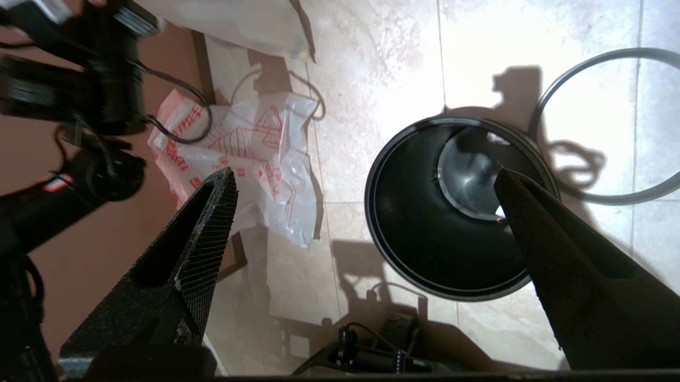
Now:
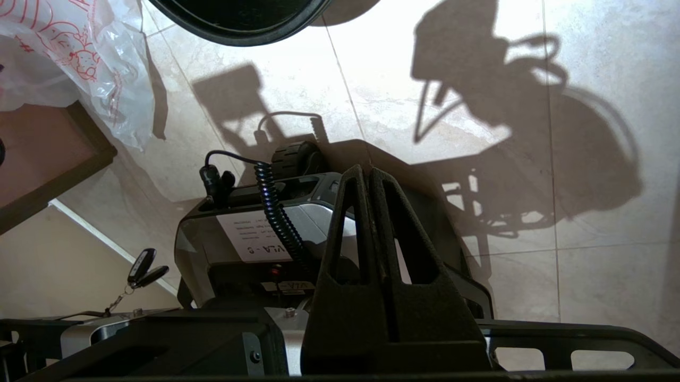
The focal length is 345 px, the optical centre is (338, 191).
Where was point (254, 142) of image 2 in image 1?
[364, 296]
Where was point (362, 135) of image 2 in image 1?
[458, 323]
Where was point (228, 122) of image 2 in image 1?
[349, 276]
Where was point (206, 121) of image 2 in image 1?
[331, 269]
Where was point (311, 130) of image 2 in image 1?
[415, 305]
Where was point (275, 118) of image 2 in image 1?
[389, 286]
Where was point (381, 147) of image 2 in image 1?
[471, 337]
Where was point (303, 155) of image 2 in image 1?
[409, 329]
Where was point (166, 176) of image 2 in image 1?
[277, 295]
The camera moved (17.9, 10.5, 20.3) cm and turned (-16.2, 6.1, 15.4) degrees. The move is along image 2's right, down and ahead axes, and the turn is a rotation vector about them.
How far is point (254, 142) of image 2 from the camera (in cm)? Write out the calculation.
In image 1: (364, 296)
Lens distortion: small
Without the rotation = (364, 296) rotated by (16.2, -6.1, -15.4) degrees = (340, 191)
Parallax in x = 340 - 254 = 86 px
Pixels from centre = 340 - 338 = 2 px
Depth = (focal length · move right - pixels from centre · move ahead) / parallax = (345 · 17.9 - 2 · 20.3) / 86 = (6175.5 - 40.6) / 86 = 6134.9 / 86 = 71.3 cm
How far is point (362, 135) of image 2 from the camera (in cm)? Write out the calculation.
In image 1: (458, 323)
Lens distortion: small
Without the rotation = (458, 323) rotated by (16.2, -6.1, -15.4) degrees = (429, 190)
Parallax in x = 429 - 362 = 67 px
Pixels from centre = 429 - 338 = 91 px
Depth = (focal length · move right - pixels from centre · move ahead) / parallax = (345 · 17.9 - 91 · 20.3) / 67 = (6175.5 - 1847.3) / 67 = 4328.2 / 67 = 64.6 cm
